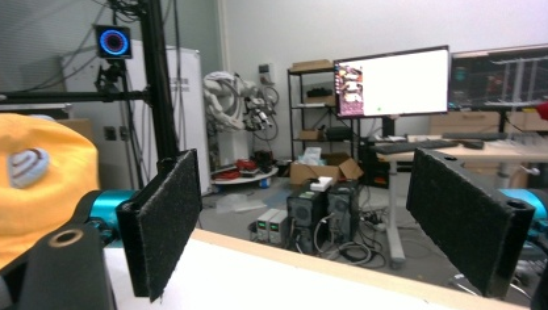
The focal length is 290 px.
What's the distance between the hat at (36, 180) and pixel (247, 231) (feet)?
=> ~6.3 feet
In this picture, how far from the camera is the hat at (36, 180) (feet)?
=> ~0.9 feet
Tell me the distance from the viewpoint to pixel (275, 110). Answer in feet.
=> ~11.7 feet
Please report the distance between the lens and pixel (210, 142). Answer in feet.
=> ~10.6 feet
